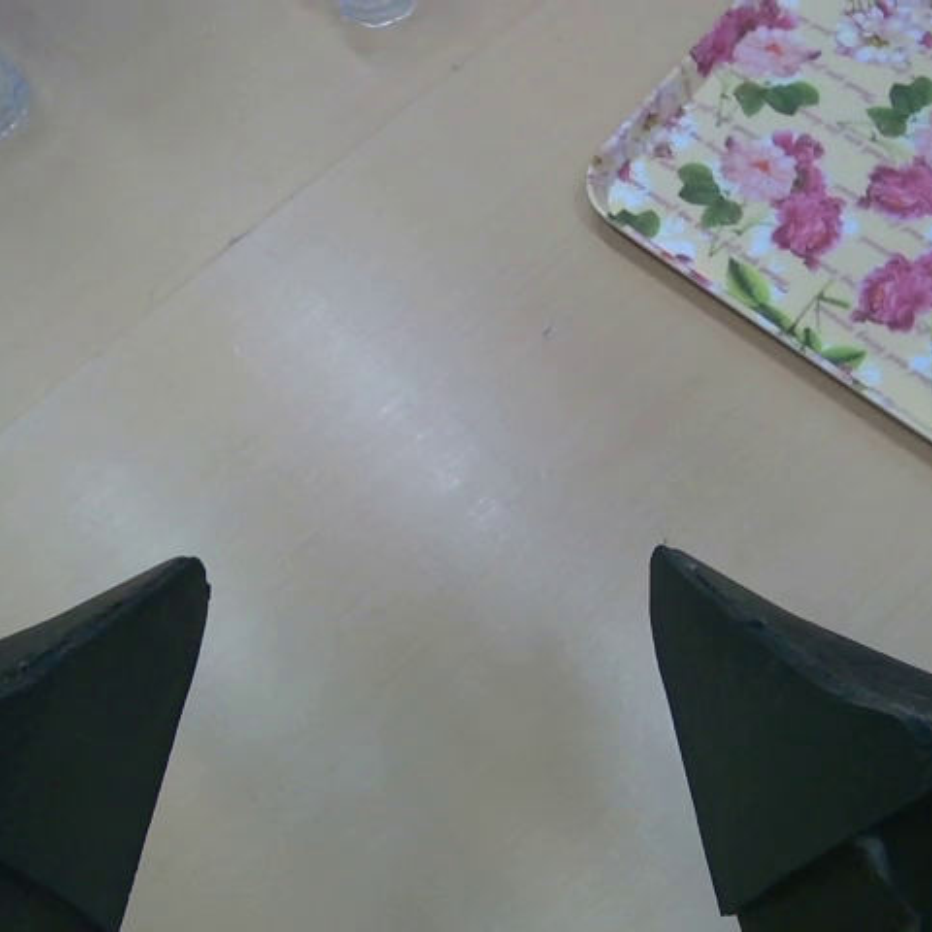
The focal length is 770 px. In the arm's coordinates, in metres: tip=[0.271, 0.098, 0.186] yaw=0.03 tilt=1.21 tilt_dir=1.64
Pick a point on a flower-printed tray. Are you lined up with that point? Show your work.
Flower-printed tray: at (847, 164)
Going straight down, the gripper lands at: (481, 653)
Gap right in the image ≈ 0.167 m
Gap up in the image ≈ 0.207 m
Image right, in the arm's axes = (cos(yaw), sin(yaw)) = (cos(0.03), sin(0.03)) = (1.000, 0.030)
Image up, in the arm's axes = (-sin(yaw), cos(yaw)) = (-0.030, 1.000)
Move = gap right × image right + gap up × image up = 0.167 × (1.000, 0.030) + 0.207 × (-0.030, 1.000) = (0.161, 0.212) m
Goal = tip + move = (0.271, 0.098) + (0.161, 0.212) = (0.432, 0.310) m
Distance to move = √(0.161² + 0.212²) = 0.266 m
Lined up (within 0.02 m)? 0.266 ≥ 0.02, so no
